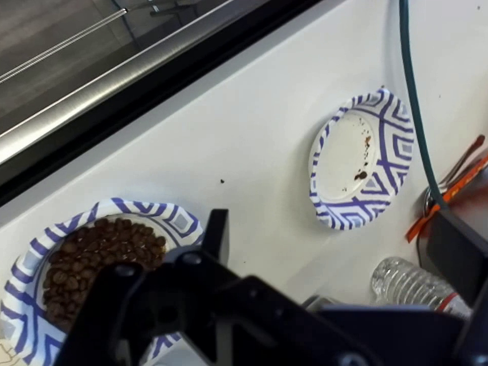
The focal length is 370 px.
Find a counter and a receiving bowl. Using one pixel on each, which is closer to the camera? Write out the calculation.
Counter: pixel (260, 131), depth ≈ 34.2 cm
Receiving bowl: pixel (342, 157), depth ≈ 40.3 cm
Compare the depths: 34.2 < 40.3
Answer: counter
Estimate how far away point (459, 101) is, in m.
0.490
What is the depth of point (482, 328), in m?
0.079
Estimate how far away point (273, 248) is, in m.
0.397
